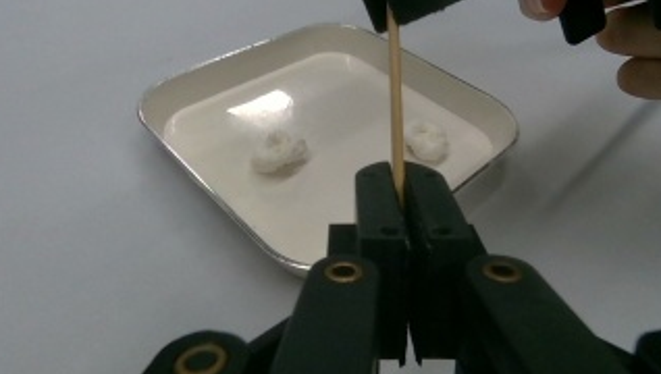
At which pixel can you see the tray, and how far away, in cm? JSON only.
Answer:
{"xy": [165, 98], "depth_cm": 23.5}

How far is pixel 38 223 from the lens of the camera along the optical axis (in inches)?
7.56

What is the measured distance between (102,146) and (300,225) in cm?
11.1

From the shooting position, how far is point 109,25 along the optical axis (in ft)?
1.023

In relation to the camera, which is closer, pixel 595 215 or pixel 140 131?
pixel 595 215

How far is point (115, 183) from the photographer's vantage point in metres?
0.209

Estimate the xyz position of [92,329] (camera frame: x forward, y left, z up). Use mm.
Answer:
(161, 83, -49)

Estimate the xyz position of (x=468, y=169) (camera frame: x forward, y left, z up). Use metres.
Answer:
(0.222, -0.069, 0.009)

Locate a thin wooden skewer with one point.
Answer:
(395, 90)

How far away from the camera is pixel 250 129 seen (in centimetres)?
23.7

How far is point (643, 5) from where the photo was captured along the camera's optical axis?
0.151 m

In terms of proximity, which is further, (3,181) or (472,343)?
(3,181)

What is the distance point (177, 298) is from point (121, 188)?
0.067 metres

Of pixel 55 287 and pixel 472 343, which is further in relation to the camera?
pixel 55 287

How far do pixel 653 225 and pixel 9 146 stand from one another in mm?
310

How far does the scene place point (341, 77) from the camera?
275mm

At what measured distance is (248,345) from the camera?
65 millimetres

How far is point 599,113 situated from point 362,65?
0.148 m

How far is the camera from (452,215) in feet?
0.275
